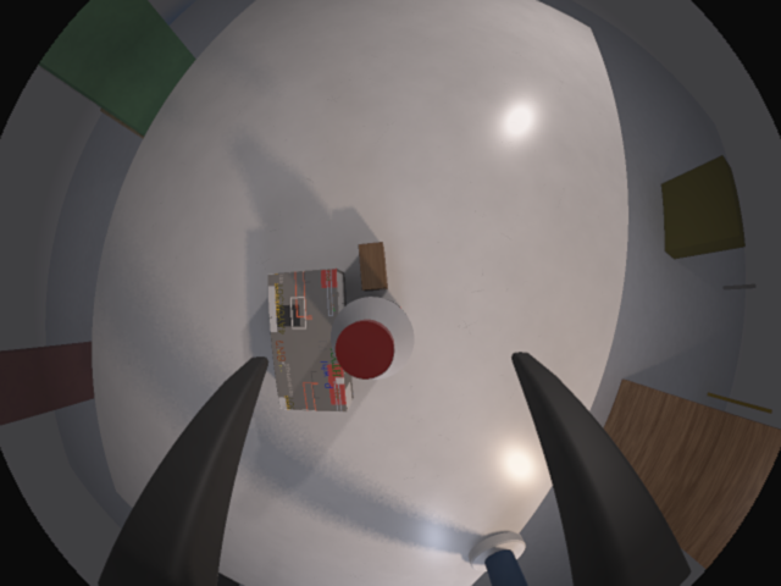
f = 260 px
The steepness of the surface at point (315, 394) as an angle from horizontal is 0 deg.
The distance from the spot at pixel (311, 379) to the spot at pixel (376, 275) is 0.11 metres.
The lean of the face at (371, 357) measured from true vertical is 90 deg.
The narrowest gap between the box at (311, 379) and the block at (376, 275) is 0.02 metres.
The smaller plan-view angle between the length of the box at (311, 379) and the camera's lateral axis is 87 deg.
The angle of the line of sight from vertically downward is 2 deg.
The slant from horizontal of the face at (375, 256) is 0 deg.
